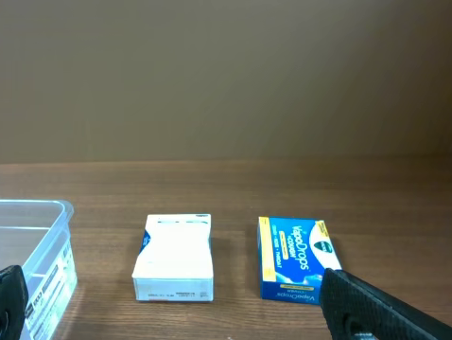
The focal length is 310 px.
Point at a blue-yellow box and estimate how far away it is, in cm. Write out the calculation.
Position in the image: (296, 252)
Endpoints: (259, 260), (338, 260)
Apparent span = 338 - 259 = 79 px
True span ≈ 8.1 cm
Distance from the camera = focal length * true span / apparent span = 310 * 8.1 / 79 = 31.8 cm
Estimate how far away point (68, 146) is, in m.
0.628
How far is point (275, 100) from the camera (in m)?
0.578
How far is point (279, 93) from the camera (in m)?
0.572
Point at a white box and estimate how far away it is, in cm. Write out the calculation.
Position in the image: (172, 275)
Endpoints: (137, 257), (211, 257)
Apparent span = 211 - 137 = 74 px
True span ≈ 7.7 cm
Distance from the camera = focal length * true span / apparent span = 310 * 7.7 / 74 = 32.3 cm
